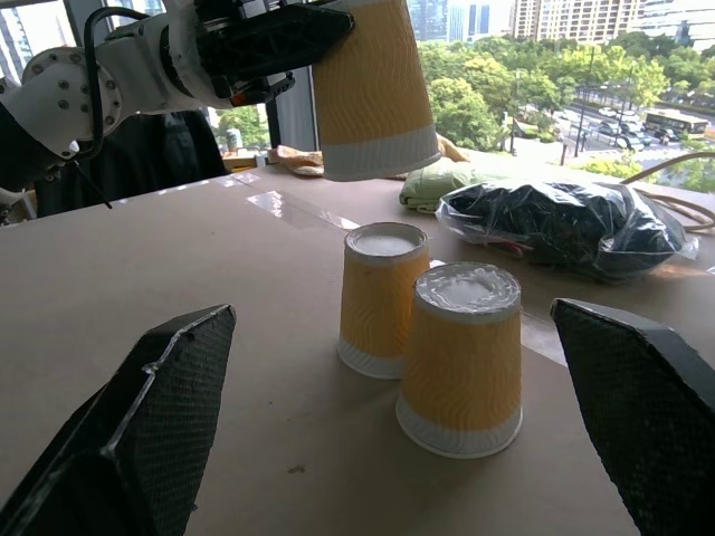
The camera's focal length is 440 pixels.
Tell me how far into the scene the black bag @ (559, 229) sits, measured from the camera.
37 centimeters
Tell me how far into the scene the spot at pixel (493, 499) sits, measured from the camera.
20 centimeters
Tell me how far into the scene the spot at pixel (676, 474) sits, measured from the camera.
6 centimeters
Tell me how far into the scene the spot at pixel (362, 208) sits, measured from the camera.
58 centimeters
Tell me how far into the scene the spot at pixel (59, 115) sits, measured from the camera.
27 centimeters
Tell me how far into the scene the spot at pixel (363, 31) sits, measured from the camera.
22 centimeters
